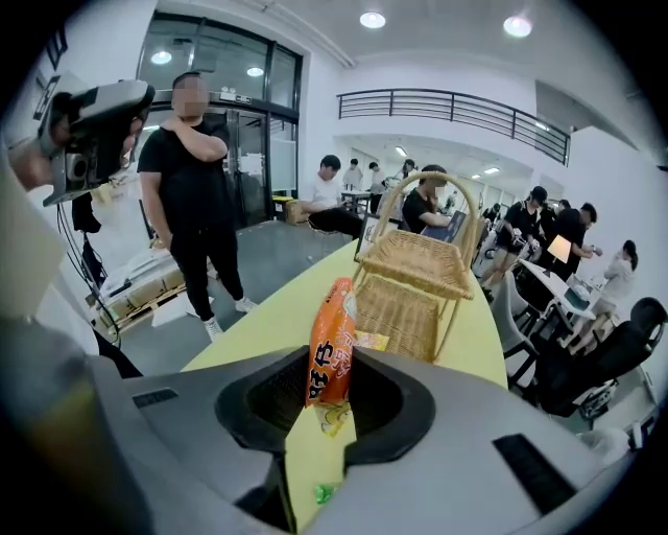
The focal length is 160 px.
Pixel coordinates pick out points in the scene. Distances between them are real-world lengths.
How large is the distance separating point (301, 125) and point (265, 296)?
4.019 m

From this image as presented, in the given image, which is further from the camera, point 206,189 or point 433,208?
point 433,208

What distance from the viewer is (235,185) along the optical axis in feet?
8.738

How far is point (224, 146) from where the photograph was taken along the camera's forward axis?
58.5 cm

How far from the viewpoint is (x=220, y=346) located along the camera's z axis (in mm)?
297

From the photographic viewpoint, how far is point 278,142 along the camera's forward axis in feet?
9.786

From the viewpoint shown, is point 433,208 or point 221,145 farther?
point 433,208

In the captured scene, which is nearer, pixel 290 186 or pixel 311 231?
pixel 311 231

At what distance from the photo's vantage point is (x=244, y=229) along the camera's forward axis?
3121 millimetres

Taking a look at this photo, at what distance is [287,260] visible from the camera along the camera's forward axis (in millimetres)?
2167

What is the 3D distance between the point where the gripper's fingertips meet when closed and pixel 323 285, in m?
0.401

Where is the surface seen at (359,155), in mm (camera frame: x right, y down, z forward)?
(995, -3916, 4652)

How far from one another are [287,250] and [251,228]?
1.426 m

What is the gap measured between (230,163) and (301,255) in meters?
2.345

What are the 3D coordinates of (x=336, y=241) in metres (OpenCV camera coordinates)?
(0.113, -0.512, 2.826)

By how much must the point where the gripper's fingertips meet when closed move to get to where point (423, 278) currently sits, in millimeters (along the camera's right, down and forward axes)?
(118, -43, 67)

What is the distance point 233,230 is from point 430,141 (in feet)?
14.592

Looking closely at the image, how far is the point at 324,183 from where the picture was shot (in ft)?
5.339

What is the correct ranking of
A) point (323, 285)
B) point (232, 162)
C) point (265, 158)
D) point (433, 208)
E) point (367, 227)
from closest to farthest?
1. point (323, 285)
2. point (367, 227)
3. point (433, 208)
4. point (232, 162)
5. point (265, 158)

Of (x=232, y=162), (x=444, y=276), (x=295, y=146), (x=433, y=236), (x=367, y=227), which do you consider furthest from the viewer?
(x=295, y=146)

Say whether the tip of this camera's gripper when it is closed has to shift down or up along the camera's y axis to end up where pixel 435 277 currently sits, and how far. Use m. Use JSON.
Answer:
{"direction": "up", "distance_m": 0.041}

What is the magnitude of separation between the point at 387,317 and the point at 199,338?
1416 millimetres

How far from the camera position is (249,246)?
8.112ft

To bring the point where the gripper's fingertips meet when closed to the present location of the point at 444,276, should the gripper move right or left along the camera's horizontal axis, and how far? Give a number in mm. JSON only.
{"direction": "right", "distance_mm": 200}

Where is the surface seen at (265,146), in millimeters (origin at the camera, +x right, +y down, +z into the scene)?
(-1390, -2657, 2762)

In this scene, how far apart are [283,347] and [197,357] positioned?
200 mm

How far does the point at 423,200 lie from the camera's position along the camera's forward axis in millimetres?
1187
